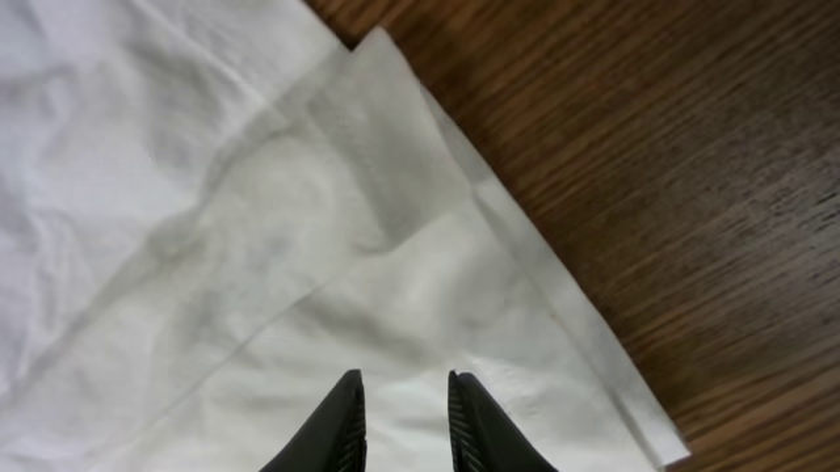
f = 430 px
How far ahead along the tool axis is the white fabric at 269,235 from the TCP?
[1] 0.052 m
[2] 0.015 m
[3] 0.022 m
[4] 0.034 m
[4]
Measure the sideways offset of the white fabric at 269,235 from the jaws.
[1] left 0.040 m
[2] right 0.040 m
[1]
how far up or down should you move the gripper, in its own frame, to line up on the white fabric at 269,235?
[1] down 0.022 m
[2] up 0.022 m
[2]
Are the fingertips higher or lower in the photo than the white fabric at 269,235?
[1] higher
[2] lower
[2]
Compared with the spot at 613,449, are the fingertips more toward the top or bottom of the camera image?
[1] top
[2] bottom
[1]
